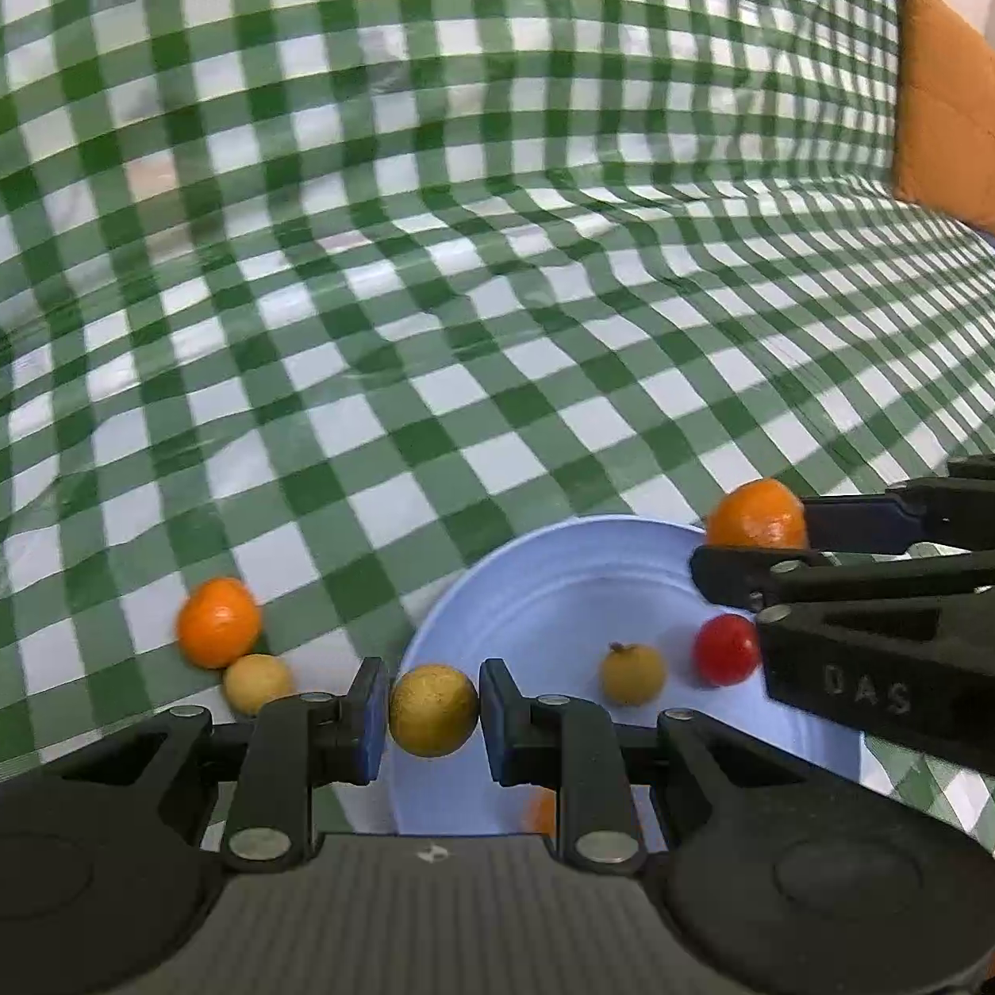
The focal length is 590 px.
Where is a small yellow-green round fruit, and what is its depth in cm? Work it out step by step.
Pixel: (433, 714)
Opposite edges: (434, 664), (434, 757)
Size in pixels = 757 − 664 = 93 px
Real size ≈ 2.3 cm
Distance from the camera = focal length × real size ÷ size in pixels = 590 × 2.3 ÷ 93 = 14.6 cm
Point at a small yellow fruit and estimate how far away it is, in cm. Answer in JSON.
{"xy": [256, 678], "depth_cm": 22.3}
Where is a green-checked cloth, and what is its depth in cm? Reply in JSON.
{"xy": [314, 298], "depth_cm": 36.1}
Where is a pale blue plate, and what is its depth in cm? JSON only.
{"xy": [570, 589], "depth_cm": 25.4}
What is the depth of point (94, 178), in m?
0.299
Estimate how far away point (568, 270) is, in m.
0.385
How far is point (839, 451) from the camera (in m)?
0.316
